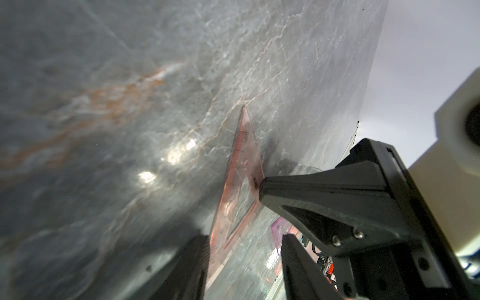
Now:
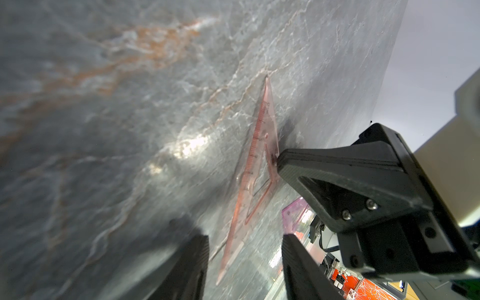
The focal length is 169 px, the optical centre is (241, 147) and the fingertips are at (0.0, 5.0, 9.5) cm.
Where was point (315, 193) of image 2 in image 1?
[301, 218]
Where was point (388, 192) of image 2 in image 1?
[371, 222]
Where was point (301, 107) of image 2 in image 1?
[284, 126]
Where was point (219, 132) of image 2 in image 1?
[195, 171]
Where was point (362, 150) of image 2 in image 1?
[345, 173]
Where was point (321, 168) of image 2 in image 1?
[300, 197]
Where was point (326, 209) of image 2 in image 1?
[315, 234]
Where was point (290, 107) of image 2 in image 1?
[271, 129]
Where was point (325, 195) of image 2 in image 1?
[314, 217]
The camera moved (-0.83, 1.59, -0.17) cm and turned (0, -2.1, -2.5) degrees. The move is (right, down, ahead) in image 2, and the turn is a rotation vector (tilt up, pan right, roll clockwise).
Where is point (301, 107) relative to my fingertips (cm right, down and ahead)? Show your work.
Same point in image 1: (284, 126)
Lens distortion: small
Corrected for the turn = (284, 126) rotated by (0, 2.1, 2.5) degrees = (292, 128)
Disparity in y = 128 − 107 = 21 px
Pixels from centre = 128 − 147 = -19 px
Depth = (focal length × move down − pixels from centre × move ahead) / disparity = (169 × 1.59 − (-19) × (-0.17)) / 21 = (268.71 − 3.23) / 21 = 265.48 / 21 = 12.6 cm
Right of the camera = (x − centre x) × depth / focal length = (301 − 241) × 12.6 / 169 = 4.5 cm
Down from the camera = (y − centre y) × depth / focal length = (107 − 147) × 12.6 / 169 = -3.0 cm
From the fingertips = (right, down, depth) − fingertips = (4.5, -3.0, 12.6) − (0.0, 5.0, 9.5) = (4.5, -8.0, 3.1) cm
Is that point where the fingertips would close? no
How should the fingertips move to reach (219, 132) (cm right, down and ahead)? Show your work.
Same point in image 1: (195, 171)
Lens distortion: small
Corrected for the turn = (195, 171) rotated by (0, 2.1, 2.5) degrees = (201, 169)
Disparity in y = 169 − 132 = 37 px
Pixels from centre = 169 − 147 = 22 px
Depth = (focal length × move down − pixels from centre × move ahead) / disparity = (169 × 1.59 − 22 × (-0.17)) / 37 = (268.71 − (-3.74)) / 37 = 272.45 / 37 = 7.4 cm
Right of the camera = (x − centre x) × depth / focal length = (219 − 241) × 7.4 / 169 = -1.0 cm
Down from the camera = (y − centre y) × depth / focal length = (132 − 147) × 7.4 / 169 = -0.7 cm
From the fingertips = (right, down, depth) − fingertips = (-1.0, -0.7, 7.4) − (0.0, 5.0, 9.5) = (-1.0, -5.7, -2.1) cm
Is that point where the fingertips would close? no
